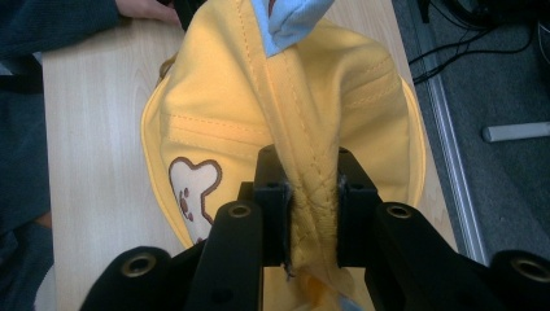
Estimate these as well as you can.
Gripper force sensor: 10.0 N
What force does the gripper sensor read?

10.0 N

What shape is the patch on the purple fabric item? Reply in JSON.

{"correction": "The fabric item is yellow, not purple", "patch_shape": "bone-like"}

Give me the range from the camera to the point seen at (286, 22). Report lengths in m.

Close to 0.076 m.

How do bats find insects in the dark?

Many bats use echolocation, making calls and listening for the echoes.

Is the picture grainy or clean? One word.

Grainy

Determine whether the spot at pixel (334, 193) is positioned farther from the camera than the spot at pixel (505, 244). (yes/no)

No.

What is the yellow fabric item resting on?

A light wooden tabletop

